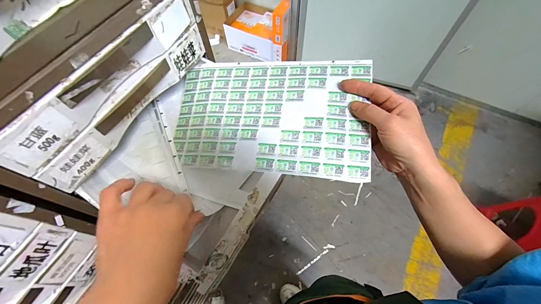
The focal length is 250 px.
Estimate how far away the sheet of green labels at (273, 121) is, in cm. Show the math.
Edges: (176, 126), (369, 128)
True size ≈ 26.9 cm
Size in pixels = √((369 - 176)² + (128 - 126)²) = 193 px
Distance = focal length × true size / size in pixels = 250 × 26.9 / 193 = 34.8 cm
